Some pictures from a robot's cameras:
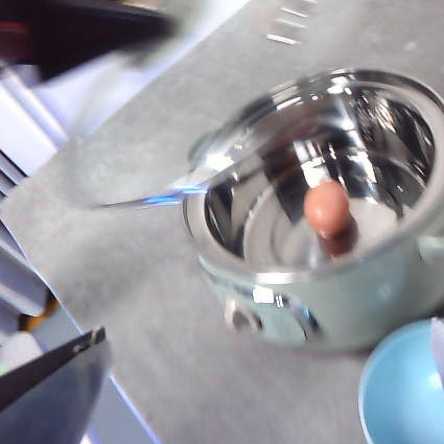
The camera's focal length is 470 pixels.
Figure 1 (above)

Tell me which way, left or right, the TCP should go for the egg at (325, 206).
right
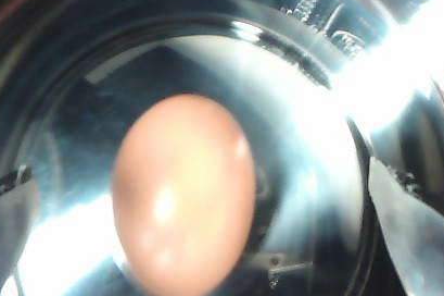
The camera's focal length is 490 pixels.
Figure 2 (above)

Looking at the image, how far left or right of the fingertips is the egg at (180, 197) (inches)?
left by 0.3
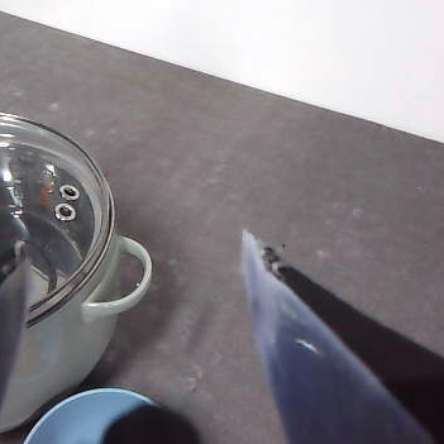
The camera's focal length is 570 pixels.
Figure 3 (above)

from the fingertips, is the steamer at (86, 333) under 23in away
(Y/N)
Y
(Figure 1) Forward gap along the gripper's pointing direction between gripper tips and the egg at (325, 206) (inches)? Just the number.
11.5
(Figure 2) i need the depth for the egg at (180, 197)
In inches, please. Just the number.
4.9
